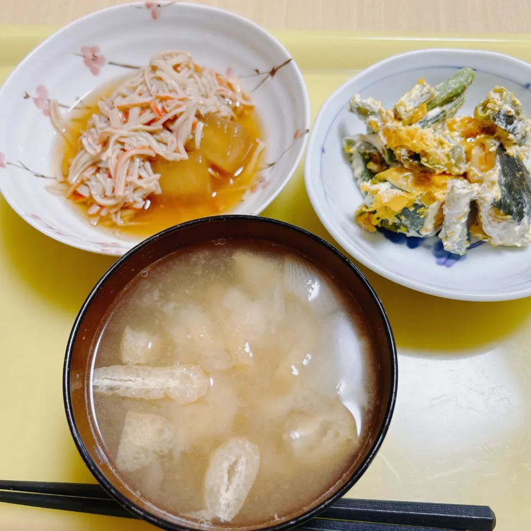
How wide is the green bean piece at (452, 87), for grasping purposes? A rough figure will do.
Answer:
8 mm.
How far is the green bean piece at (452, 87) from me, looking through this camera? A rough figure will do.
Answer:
300 mm.
